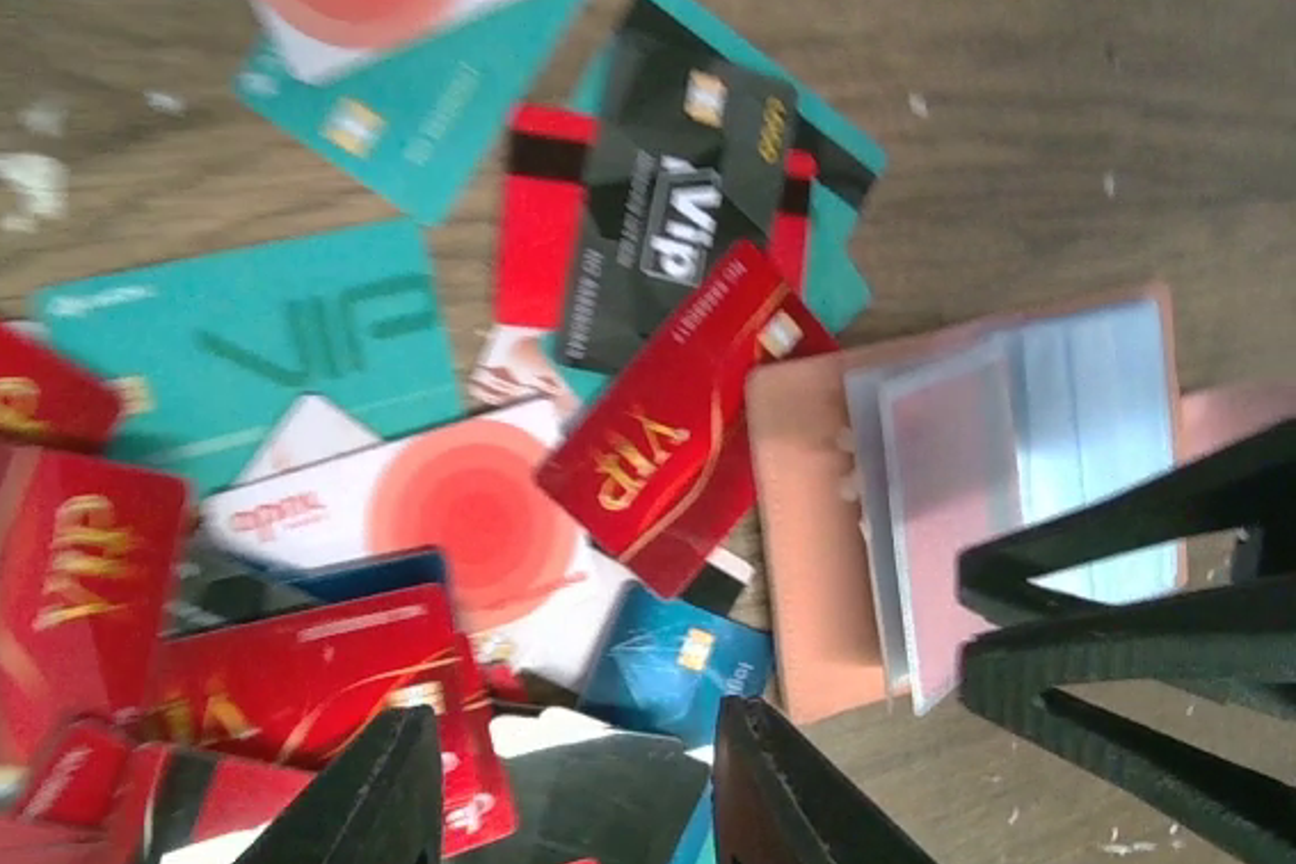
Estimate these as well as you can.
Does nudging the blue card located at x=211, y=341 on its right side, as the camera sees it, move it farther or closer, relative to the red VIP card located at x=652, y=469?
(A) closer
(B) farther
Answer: B
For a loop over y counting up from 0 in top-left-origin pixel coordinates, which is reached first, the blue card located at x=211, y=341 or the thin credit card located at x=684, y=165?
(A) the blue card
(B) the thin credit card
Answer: B
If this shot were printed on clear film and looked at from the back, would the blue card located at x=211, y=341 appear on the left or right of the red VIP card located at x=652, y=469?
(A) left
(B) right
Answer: B
